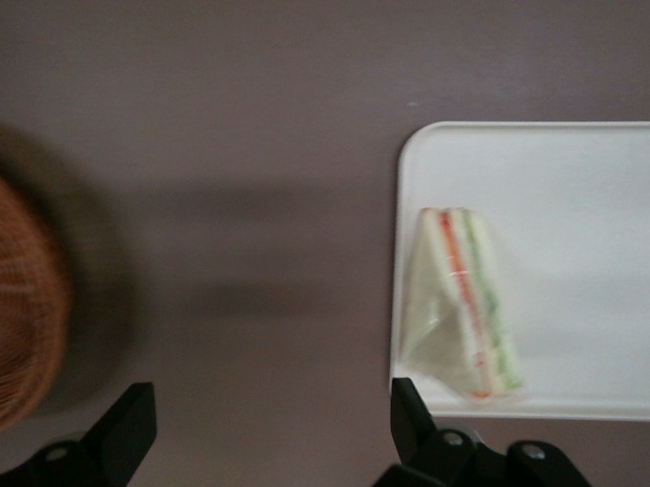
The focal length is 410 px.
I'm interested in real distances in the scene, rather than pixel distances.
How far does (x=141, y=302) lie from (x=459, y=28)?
1.176 feet

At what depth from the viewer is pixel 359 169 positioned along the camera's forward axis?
339mm

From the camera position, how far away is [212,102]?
33.4 centimetres

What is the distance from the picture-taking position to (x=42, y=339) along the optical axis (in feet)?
1.10

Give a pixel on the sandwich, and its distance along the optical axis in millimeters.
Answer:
[470, 301], 335 millimeters

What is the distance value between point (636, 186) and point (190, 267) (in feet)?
1.26

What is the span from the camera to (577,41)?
1.001 feet

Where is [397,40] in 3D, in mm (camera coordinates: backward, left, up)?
(-314, -56, 157)

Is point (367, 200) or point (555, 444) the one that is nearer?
point (367, 200)

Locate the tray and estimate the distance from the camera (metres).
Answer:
(579,199), 0.331 metres

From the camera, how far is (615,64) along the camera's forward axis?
1.008 ft

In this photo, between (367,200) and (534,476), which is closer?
(534,476)

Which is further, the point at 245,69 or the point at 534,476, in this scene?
the point at 245,69

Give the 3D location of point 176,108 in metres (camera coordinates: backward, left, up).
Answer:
(-0.336, 0.122, 0.111)

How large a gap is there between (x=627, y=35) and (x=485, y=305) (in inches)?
9.04

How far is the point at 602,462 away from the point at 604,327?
5.70 inches

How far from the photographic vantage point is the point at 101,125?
34.3 cm

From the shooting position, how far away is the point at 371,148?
33.4 cm

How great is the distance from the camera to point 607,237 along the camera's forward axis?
0.34 m
